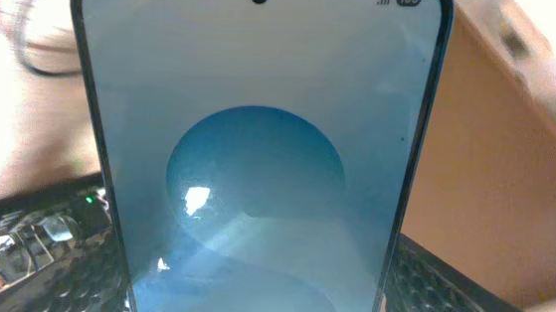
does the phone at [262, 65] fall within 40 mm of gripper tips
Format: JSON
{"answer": false}

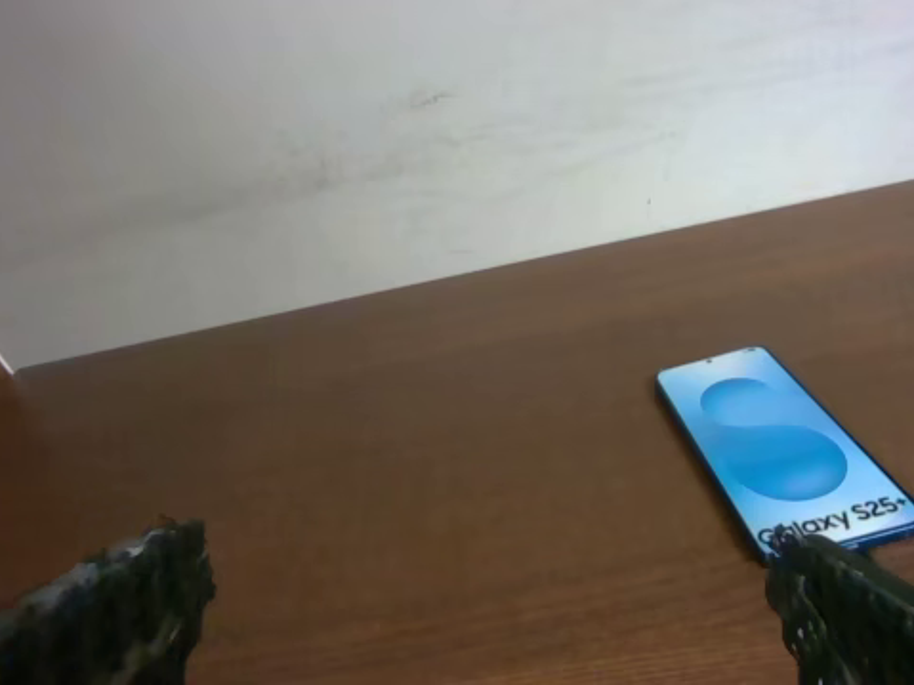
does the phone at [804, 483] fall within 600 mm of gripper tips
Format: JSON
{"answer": true}

